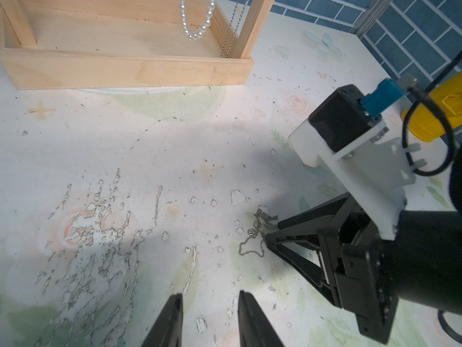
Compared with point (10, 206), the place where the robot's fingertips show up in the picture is lower.
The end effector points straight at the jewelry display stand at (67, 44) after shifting 181 millimetres left and 128 millimetres up.
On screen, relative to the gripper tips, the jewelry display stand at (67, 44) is higher.
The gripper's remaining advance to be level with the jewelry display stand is 234 millimetres.
